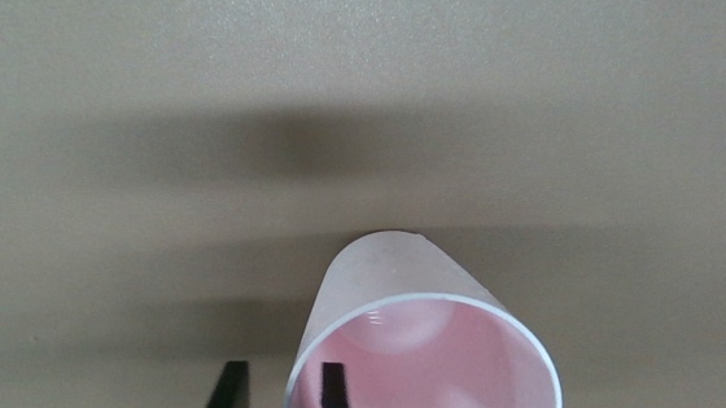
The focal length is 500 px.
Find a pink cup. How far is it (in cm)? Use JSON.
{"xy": [436, 356], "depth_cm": 20.4}
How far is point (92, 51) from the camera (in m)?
0.19
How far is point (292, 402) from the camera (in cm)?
13.9
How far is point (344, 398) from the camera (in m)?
0.14
